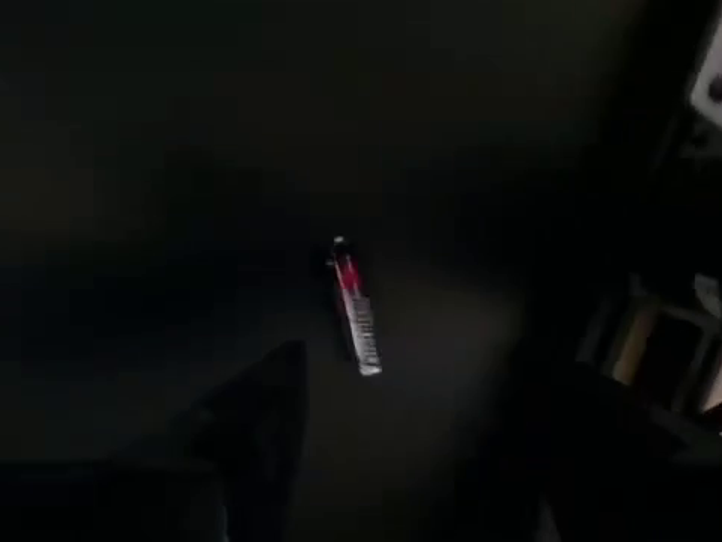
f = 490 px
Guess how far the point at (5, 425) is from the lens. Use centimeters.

13.9 cm

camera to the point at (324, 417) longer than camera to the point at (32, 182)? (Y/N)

Y

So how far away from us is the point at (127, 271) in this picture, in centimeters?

14.1 cm

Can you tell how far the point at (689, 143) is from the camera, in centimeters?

15.5 cm

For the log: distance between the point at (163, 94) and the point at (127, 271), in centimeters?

5.1 cm

